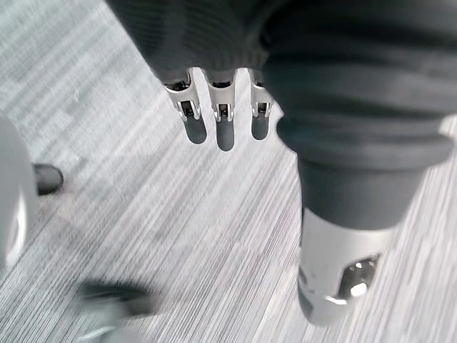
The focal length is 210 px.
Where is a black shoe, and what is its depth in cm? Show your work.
Position in the image: (50, 186)
Endpoints: (47, 164), (52, 192)
Size in pixels = √((52 − 47)² + (192 − 164)²) = 28 px
Real size ≈ 6.2 cm
Depth = focal length × real size / size in pixels = 210 × 6.2 / 28 = 46.5 cm
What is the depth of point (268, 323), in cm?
64.8
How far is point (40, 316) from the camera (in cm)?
44.8
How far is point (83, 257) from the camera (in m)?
0.483
